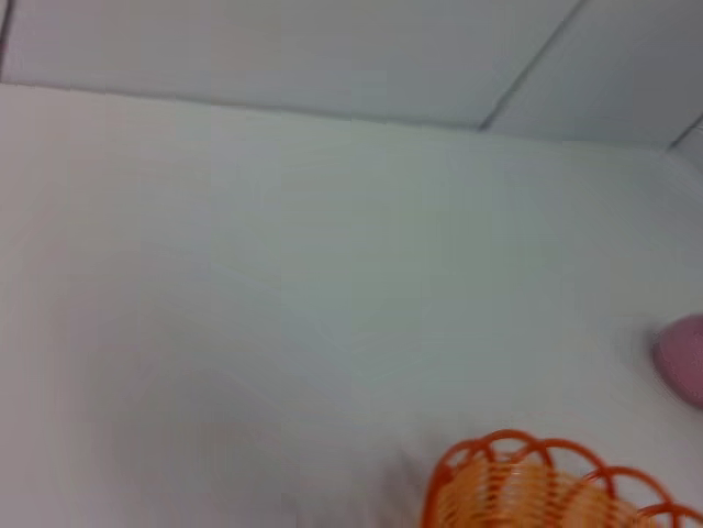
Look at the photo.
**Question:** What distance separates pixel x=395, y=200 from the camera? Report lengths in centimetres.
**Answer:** 41.4 cm or so.

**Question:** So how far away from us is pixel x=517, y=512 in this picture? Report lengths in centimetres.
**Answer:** I'd say 25.9 cm.

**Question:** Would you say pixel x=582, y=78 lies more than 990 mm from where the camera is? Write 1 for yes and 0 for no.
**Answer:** 0

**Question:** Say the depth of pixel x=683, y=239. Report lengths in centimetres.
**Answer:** I'd say 62.9 cm.

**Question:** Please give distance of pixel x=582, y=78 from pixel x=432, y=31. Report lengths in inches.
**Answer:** The distance is about 7.2 in.

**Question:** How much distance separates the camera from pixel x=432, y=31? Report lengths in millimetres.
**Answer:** I'd say 407 mm.

